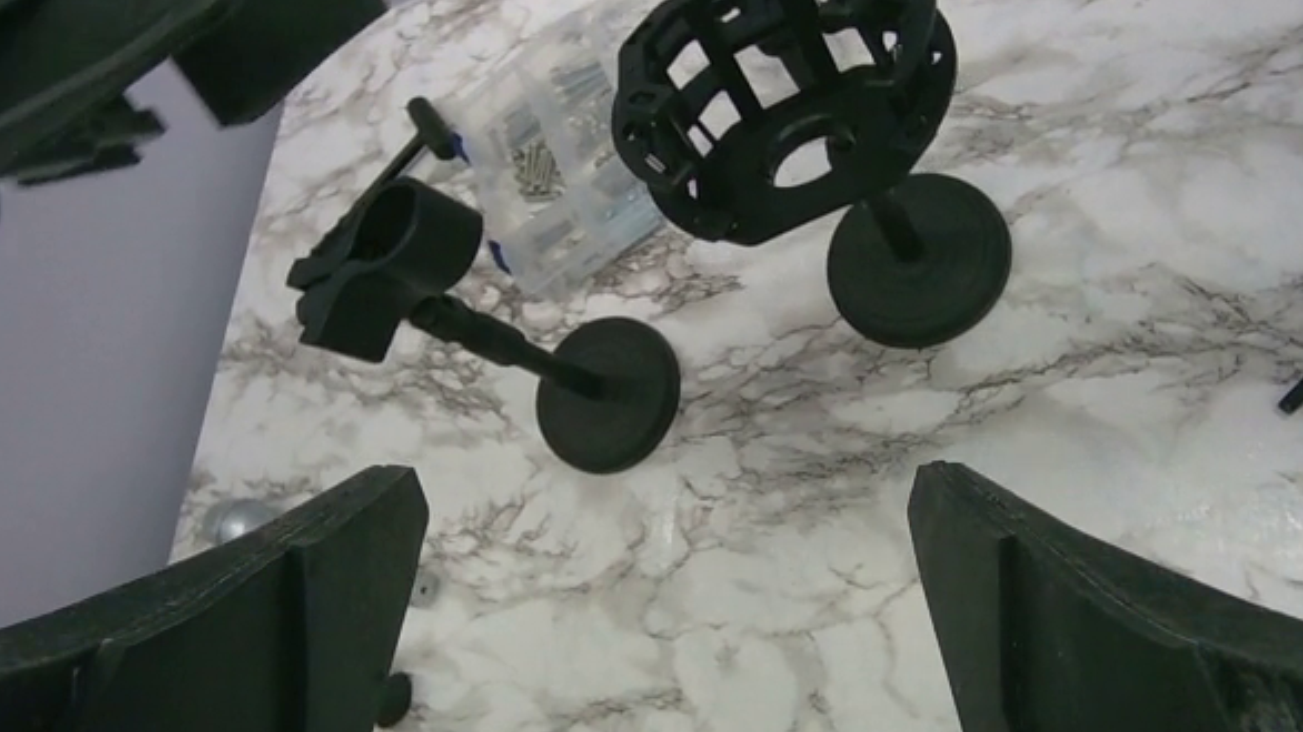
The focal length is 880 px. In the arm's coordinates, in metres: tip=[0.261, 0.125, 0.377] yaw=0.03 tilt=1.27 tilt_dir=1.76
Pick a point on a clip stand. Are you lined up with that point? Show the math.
Clip stand: at (919, 259)
Where the gripper would land if it went straight down: (1006, 623)
Offset right in the image ≈ -0.020 m
Offset up in the image ≈ 0.206 m
Image right, in the arm's axes = (cos(yaw), sin(yaw)) = (cos(0.03), sin(0.03)) = (1.000, 0.030)
Image up, in the arm's axes = (-sin(yaw), cos(yaw)) = (-0.030, 1.000)
Move = offset right × image right + offset up × image up = -0.020 × (1.000, 0.030) + 0.206 × (-0.030, 1.000) = (-0.026, 0.205) m
New position = tip + move = (0.261, 0.125) + (-0.026, 0.205) = (0.235, 0.330) m
Distance to move = √((-0.026)² + 0.205²) = 0.207 m
Lined up (within 0.02 m)? 0.207 ≥ 0.02, so no
